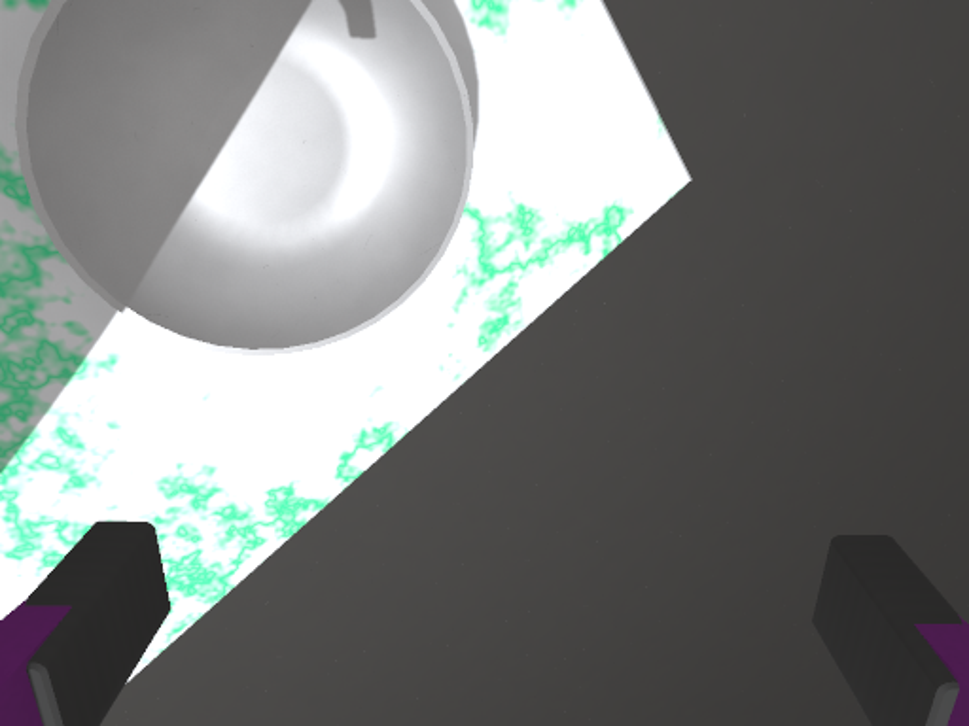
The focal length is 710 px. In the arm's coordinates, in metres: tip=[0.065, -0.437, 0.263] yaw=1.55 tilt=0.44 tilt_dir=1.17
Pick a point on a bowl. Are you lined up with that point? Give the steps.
Bowl: at (246, 161)
Where the gripper would land: (267, 165)
Offset right in the image ≈ -0.007 m
Offset up in the image ≈ 0.002 m
Image right, in the arm's axes = (cos(yaw), sin(yaw)) = (cos(1.55), sin(1.55)) = (0.021, 1.000)
Image up, in the arm's axes = (-sin(yaw), cos(yaw)) = (-1.000, 0.021)
Move = offset right × image right + offset up × image up = -0.007 × (0.021, 1.000) + 0.002 × (-1.000, 0.021) = (-0.002, -0.007) m
New position = tip + move = (0.065, -0.437) + (-0.002, -0.007) = (0.063, -0.444) m
Distance to move = √((-0.002)² + (-0.007)²) = 0.007 m
Lined up (within 0.02 m)? 0.007 < 0.02, so yes
